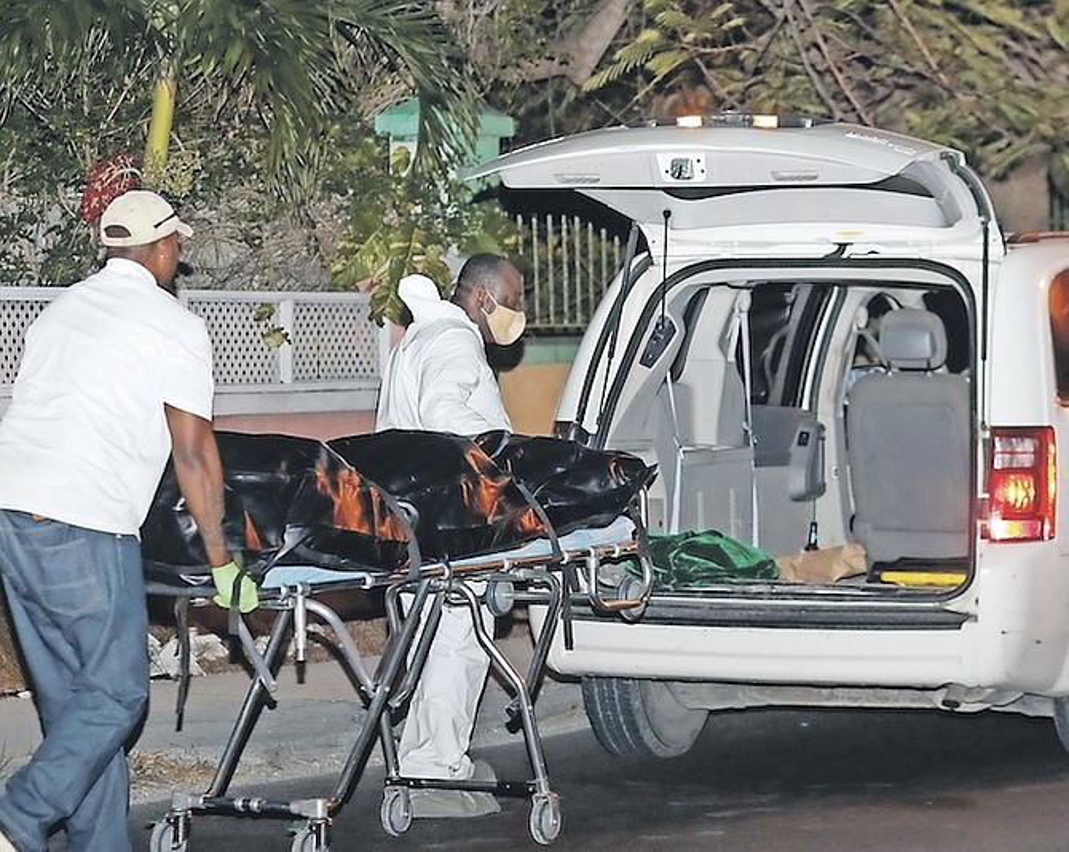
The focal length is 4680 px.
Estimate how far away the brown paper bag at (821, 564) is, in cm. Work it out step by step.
Edges: (779, 572), (866, 559)
Actual size ≈ 36.0 cm
Apparent size = √((866 − 779)² + (572 − 559)²) = 88 px
Distance from the camera = focal length × actual size ÷ apparent size = 4680 × 36.0 ÷ 88 = 1914.5 cm
